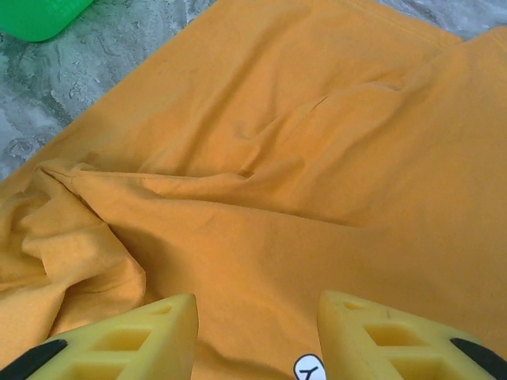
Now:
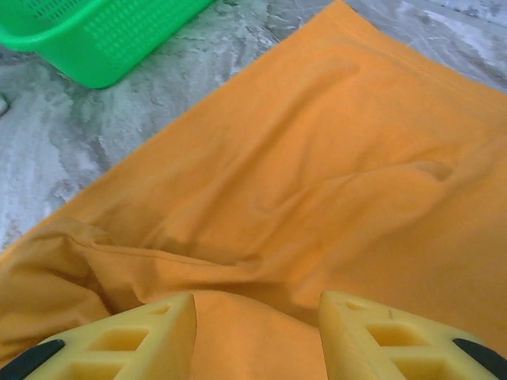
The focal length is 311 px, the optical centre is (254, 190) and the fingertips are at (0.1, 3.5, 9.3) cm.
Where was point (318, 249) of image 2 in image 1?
[302, 163]
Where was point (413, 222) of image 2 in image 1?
[379, 128]
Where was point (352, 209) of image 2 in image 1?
[327, 125]
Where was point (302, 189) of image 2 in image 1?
[277, 117]
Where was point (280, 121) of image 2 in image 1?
[246, 59]
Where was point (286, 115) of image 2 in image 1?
[251, 53]
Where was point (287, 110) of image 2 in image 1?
[251, 49]
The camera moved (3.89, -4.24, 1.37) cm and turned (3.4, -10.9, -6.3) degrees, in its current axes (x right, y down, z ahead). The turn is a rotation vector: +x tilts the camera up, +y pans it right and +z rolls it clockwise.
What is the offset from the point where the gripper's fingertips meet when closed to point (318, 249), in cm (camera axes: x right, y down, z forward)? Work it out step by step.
In image 1: (302, 163)
Lens distortion: small
With the camera's turn undone = (302, 163) rotated by (-3.4, 10.9, 6.3) degrees = (367, 190)
Shift in y = 190 − 249 = -59 px
Pixels from centre = 190 − 190 = 0 px
Depth = (focal length × move down − pixels from centre × move ahead) ÷ shift = (311 × (-4.24) − 0 × 1.37) ÷ (-59) = (-1318.64 − 0) ÷ (-59) = -1318.64 ÷ (-59) = 22.3 cm
Right of the camera = (x − centre x) × depth ÷ focal length = (318 − 254) × 22.3 ÷ 311 = 4.6 cm
Down from the camera = (y − centre y) × depth ÷ focal length = (249 − 190) × 22.3 ÷ 311 = 4.2 cm
From the fingertips = (right, down, depth) − fingertips = (4.6, 4.2, 22.3) − (0.1, 3.5, 9.3) = (4.5, 0.7, 13.0) cm
Would closing now pinch that exact spot? no
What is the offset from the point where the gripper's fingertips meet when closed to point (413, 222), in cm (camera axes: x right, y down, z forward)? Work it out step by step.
In image 1: (379, 128)
Lens distortion: small
With the camera's turn undone = (379, 128) rotated by (-3.4, 10.9, 6.3) degrees = (459, 160)
Shift in y = 160 − 222 = -62 px
Pixels from centre = 160 − 190 = -30 px
Depth = (focal length × move down − pixels from centre × move ahead) ÷ shift = (311 × (-4.24) − (-30) × 1.37) ÷ (-62) = (-1318.64 − (-41.1)) ÷ (-62) = -1277.54 ÷ (-62) = 20.6 cm
Right of the camera ≈ 10.7 cm
Down from the camera ≈ 2.1 cm
From the fingertips = (right, down, depth) − fingertips = (10.7, 2.1, 20.6) − (0.1, 3.5, 9.3) = (10.6, -1.4, 11.3) cm
Would closing now pinch that exact spot? no
